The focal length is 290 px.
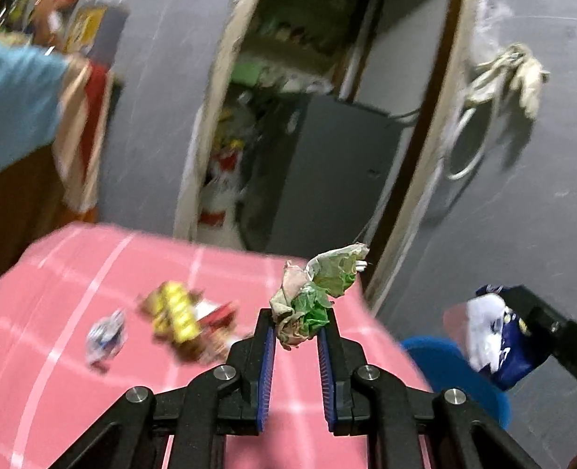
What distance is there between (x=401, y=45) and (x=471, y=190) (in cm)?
102.7

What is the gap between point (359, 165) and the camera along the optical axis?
3.960ft

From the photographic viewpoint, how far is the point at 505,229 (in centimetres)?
67.6

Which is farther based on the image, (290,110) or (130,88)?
(290,110)

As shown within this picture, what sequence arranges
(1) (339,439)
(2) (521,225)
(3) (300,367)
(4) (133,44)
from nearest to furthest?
1. (1) (339,439)
2. (3) (300,367)
3. (4) (133,44)
4. (2) (521,225)

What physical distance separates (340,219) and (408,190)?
1.358ft

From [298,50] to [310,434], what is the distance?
208.8 centimetres

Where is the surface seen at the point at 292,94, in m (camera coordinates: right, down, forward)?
(0.017, -0.627, 1.180)

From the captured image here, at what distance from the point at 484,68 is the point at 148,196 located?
1.057m

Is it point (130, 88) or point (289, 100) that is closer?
point (130, 88)

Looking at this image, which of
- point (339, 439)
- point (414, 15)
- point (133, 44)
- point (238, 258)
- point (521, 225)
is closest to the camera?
point (339, 439)

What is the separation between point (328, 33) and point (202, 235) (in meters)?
1.626

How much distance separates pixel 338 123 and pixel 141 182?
780mm

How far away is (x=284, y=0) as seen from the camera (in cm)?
150.9

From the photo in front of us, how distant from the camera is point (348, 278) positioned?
11.5cm

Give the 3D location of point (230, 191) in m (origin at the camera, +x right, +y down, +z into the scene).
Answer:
(-0.338, -0.253, 1.638)

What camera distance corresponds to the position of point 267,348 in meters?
0.095

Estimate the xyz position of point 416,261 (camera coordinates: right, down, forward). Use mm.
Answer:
(483, 101, 1003)

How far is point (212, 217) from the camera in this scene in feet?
5.383

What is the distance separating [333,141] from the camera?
111.4 centimetres

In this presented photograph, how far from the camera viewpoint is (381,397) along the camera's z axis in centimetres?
6.5

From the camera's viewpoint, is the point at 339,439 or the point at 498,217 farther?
the point at 498,217

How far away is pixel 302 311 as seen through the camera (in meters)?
0.103
